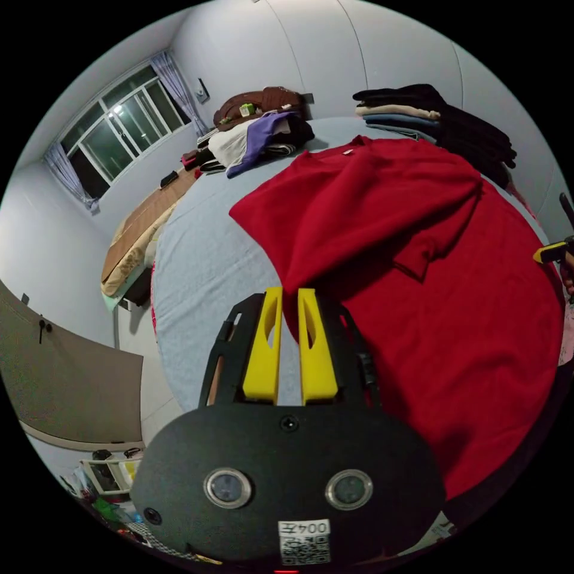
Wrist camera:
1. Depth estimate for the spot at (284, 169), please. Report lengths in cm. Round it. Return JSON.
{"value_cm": 36}
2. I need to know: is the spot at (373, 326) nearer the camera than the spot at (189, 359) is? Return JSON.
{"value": true}
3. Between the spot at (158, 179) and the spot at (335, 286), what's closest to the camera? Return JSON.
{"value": "spot at (335, 286)"}
